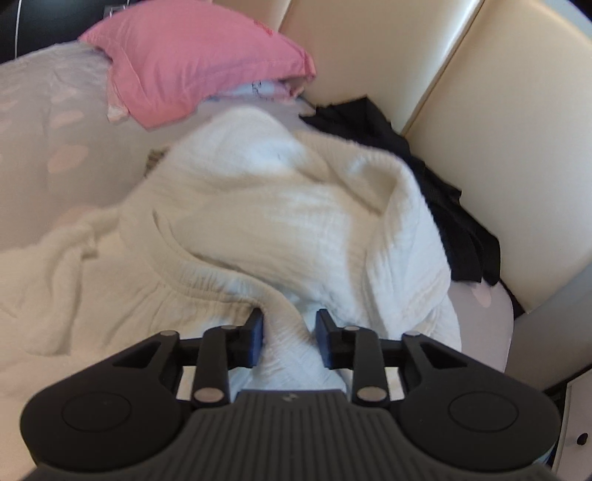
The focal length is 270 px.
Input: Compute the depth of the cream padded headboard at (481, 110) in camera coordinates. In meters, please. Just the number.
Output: 0.361
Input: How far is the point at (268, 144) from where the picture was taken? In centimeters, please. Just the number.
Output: 21.5
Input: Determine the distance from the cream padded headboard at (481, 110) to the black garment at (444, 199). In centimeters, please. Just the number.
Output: 19.0
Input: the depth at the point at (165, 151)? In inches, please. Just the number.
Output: 11.7
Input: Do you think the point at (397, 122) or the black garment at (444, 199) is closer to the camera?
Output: black garment at (444, 199)
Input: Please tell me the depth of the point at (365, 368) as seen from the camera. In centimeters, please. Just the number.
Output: 6.9
